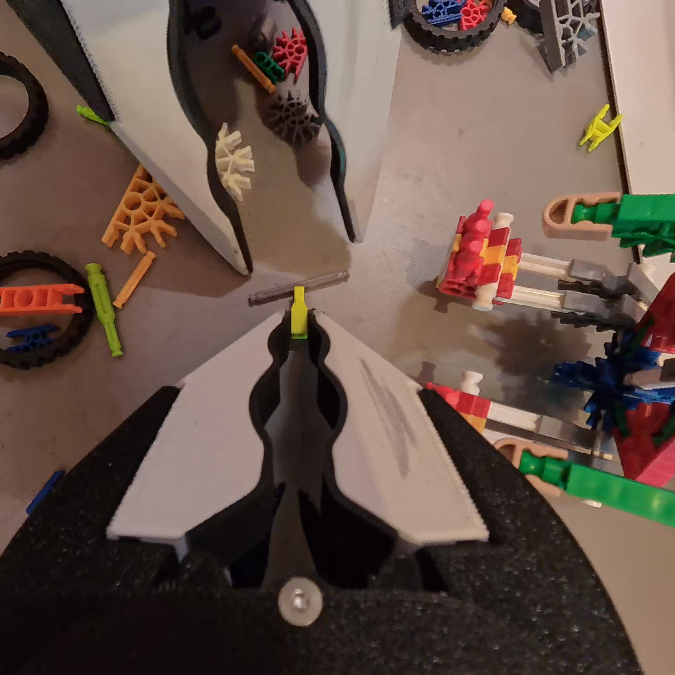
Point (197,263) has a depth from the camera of 153 millimeters.
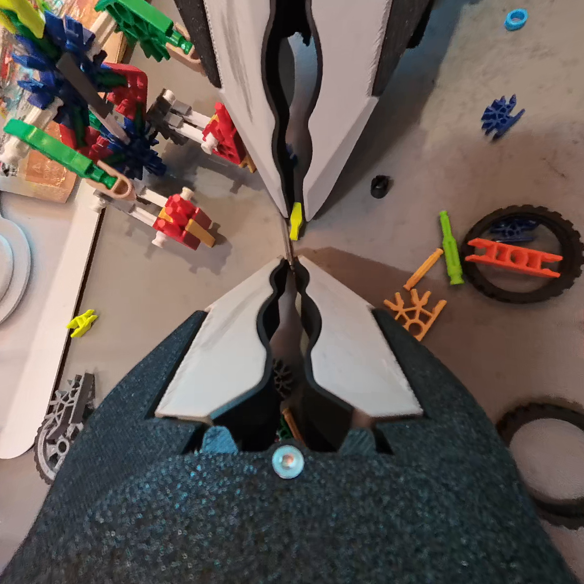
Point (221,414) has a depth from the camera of 64 millimeters.
